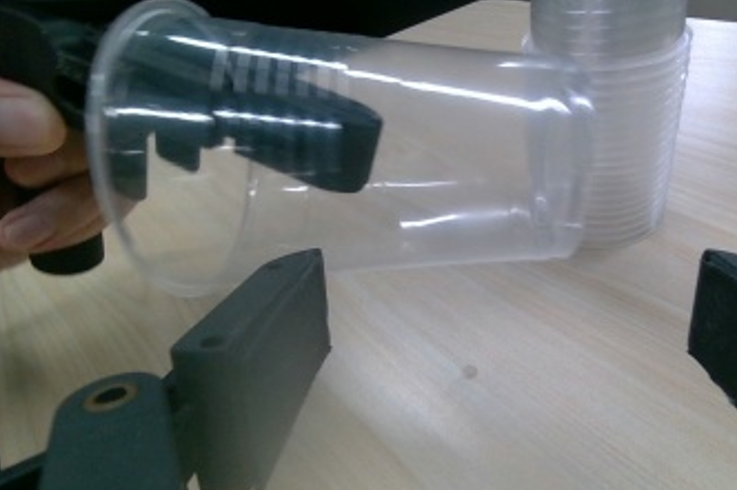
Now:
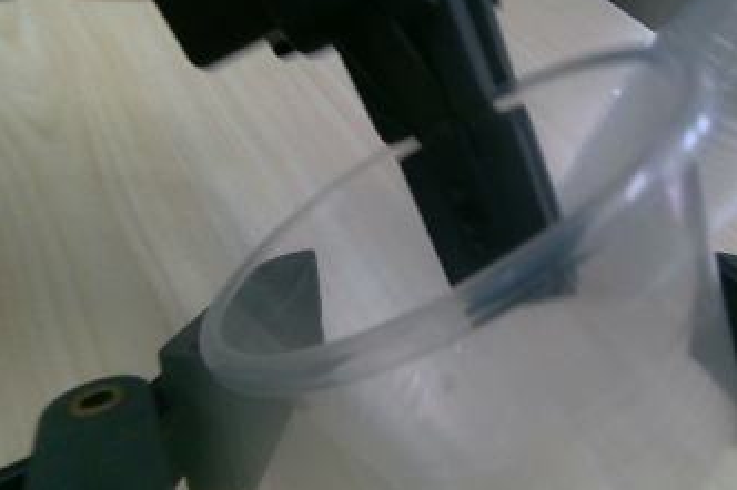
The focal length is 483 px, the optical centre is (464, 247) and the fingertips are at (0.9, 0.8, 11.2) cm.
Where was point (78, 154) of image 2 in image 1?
[167, 310]
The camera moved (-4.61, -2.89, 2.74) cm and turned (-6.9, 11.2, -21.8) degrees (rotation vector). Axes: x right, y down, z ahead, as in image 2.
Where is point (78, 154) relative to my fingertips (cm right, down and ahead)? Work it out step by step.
Match in image 1: (167, 310)
Lens distortion: small
Without the rotation = (167, 310) rotated by (6.9, -11.2, 21.8) degrees = (25, 104)
Parallax in x = 25 - 78 = -53 px
Pixels from centre = 25 - 464 = -439 px
Depth = (focal length · move right - pixels from centre · move ahead) / parallax = (483 · (-4.61) - (-439) · 2.74) / (-53) = (-2226.63 - (-1202.86)) / (-53) = -1023.77 / (-53) = 19.3 cm
Right of the camera = (x - centre x) · depth / focal length = (78 - 464) · 19.3 / 483 = -15.4 cm
Down from the camera = (y - centre y) · depth / focal length = (154 - 247) · 19.3 / 483 = -3.7 cm
Offset = (right, down, depth) - fingertips = (-15.4, -3.7, 19.3) - (0.9, 0.8, 11.2) = (-16.3, -4.5, 8.1) cm
Would closing now pinch that exact spot? no
